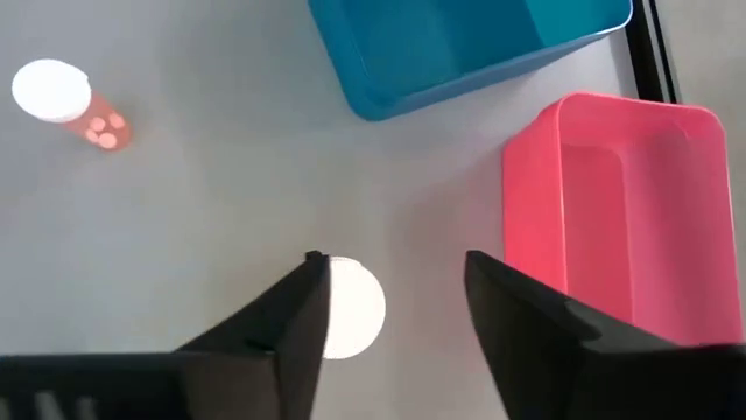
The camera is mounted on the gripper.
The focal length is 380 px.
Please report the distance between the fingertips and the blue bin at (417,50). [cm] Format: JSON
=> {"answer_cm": 20.8}
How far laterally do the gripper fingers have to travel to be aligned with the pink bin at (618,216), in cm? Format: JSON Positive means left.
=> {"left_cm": -18.0}
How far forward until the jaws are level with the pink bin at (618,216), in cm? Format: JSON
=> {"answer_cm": 17.2}
